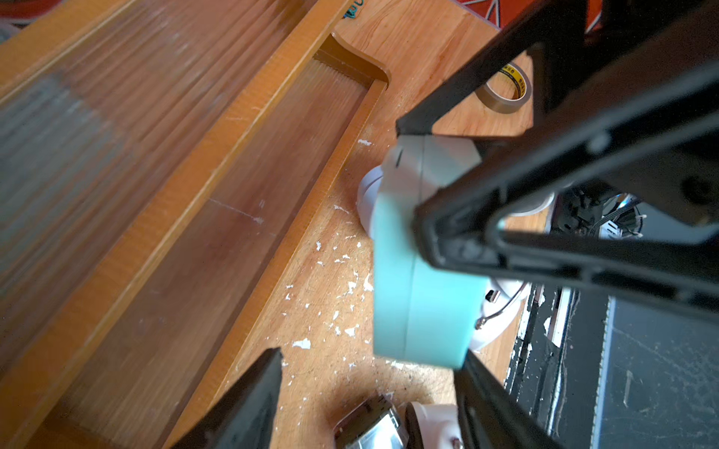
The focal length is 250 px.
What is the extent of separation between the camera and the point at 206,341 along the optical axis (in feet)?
0.826

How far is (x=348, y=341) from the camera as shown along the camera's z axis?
0.278 meters

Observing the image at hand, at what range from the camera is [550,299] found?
34.1 cm

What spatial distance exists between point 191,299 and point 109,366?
81 millimetres

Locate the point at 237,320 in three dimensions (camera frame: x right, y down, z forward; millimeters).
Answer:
(-124, 94, 246)

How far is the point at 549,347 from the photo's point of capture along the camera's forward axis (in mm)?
320

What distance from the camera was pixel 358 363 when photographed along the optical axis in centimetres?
27.2

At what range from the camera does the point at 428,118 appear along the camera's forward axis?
3.95 inches

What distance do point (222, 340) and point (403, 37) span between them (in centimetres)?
50.0

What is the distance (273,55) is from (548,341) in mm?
421

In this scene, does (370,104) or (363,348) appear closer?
(363,348)

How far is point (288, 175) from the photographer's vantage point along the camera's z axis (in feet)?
1.055

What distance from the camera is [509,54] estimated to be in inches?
3.60

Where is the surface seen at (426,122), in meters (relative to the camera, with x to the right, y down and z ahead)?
(0.025, -0.035, 0.101)

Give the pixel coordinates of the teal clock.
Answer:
(421,302)

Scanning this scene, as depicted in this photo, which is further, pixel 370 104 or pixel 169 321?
pixel 370 104

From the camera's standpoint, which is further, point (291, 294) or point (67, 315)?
point (291, 294)

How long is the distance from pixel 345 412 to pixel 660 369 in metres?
0.424
